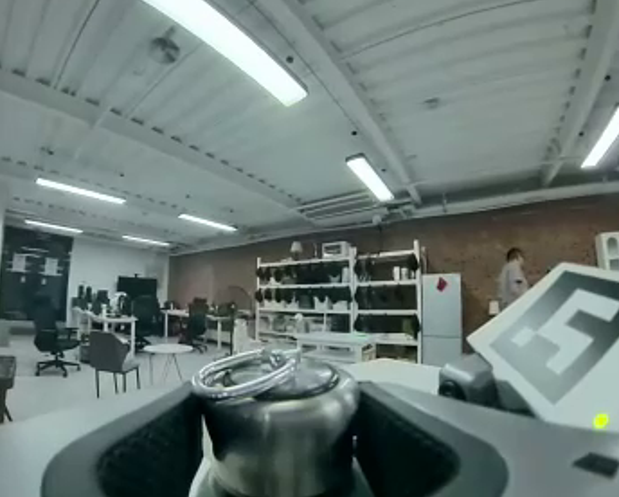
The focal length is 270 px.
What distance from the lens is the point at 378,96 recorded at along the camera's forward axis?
7.369 ft

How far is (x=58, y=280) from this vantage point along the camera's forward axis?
4017mm

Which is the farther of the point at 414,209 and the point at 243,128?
the point at 414,209

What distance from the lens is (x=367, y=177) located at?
305.9 centimetres

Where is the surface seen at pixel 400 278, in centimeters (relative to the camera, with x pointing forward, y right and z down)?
(410.2, 139.4, 45.0)

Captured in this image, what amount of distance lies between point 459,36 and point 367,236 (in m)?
3.454

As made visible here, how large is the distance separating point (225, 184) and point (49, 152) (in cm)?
244.7

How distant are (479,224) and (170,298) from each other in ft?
19.577

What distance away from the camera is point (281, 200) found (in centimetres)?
432.4

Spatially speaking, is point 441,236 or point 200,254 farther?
point 200,254

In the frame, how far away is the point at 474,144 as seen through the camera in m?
2.941

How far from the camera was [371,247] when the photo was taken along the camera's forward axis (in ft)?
15.324

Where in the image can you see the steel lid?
(270, 416)

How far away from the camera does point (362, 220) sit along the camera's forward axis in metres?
4.765

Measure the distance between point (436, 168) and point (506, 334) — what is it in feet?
13.123

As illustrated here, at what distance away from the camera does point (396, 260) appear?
427.3cm

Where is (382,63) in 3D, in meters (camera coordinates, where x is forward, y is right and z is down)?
(1.870, 0.589, -1.419)

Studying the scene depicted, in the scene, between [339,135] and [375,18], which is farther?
[339,135]
